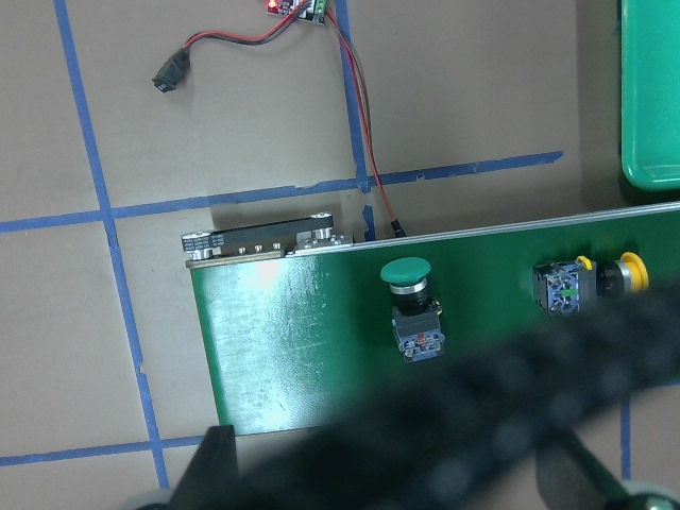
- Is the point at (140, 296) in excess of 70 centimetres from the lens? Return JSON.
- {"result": false}
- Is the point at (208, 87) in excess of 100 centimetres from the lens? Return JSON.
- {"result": false}
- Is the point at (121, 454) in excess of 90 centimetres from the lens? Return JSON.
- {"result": false}
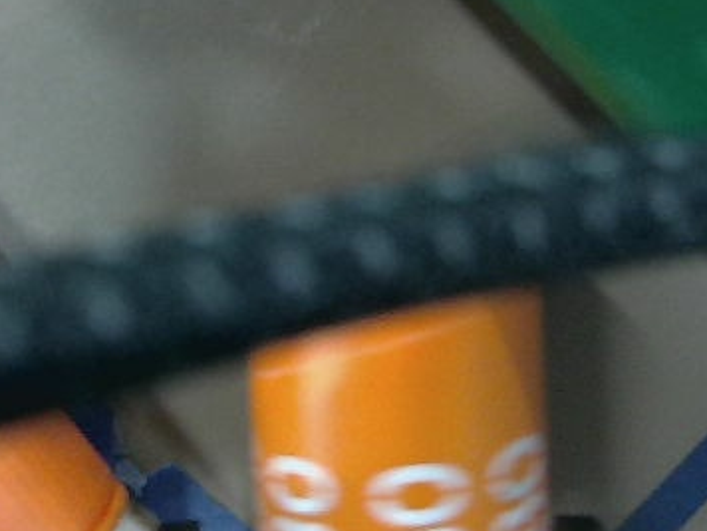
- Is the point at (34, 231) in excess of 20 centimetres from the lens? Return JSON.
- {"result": false}
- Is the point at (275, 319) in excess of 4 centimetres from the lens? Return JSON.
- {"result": true}
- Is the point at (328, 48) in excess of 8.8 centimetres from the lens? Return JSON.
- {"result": true}
